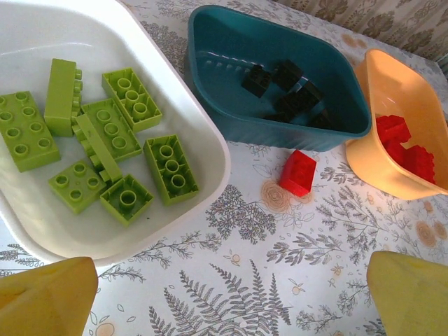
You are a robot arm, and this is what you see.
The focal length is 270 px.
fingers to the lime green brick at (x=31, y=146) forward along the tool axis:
132 millimeters.
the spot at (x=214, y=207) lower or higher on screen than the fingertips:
Higher.
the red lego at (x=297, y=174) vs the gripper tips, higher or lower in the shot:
Higher.
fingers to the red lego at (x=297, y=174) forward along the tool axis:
215 millimeters.
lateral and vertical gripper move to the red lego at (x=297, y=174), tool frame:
Right by 81 millimeters, down by 74 millimeters.
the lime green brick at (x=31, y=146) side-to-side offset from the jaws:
Left by 158 millimeters.
